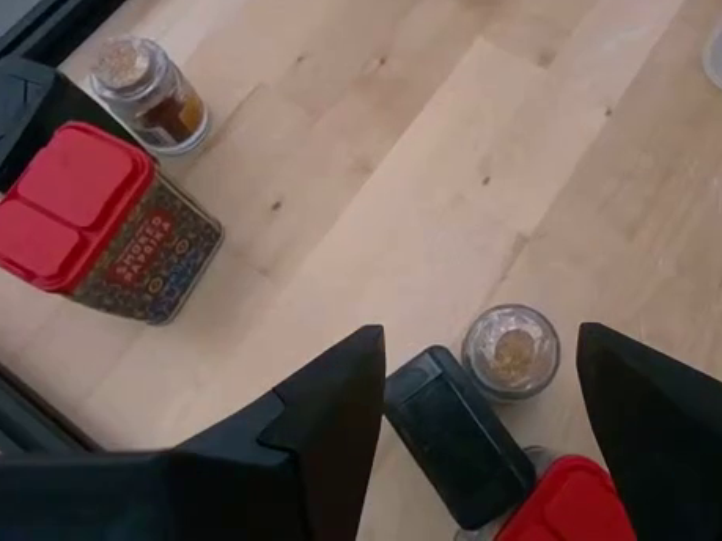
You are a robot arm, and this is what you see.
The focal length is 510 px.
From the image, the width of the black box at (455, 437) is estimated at 3.0 centimeters.
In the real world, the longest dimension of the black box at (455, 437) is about 5.8 centimeters.
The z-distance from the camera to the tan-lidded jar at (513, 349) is 20.3 centimeters.
